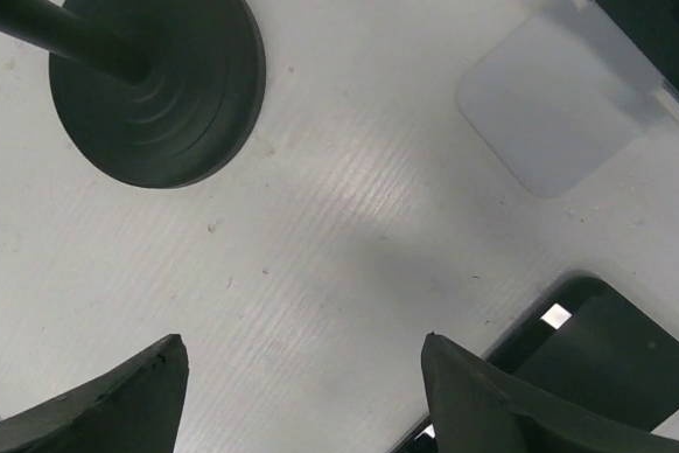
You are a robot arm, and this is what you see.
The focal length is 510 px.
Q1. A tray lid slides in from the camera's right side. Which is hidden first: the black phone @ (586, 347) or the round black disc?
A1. The black phone.

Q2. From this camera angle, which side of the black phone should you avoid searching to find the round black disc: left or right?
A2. Right.

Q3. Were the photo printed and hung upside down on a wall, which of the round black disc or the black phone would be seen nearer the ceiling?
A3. The black phone.

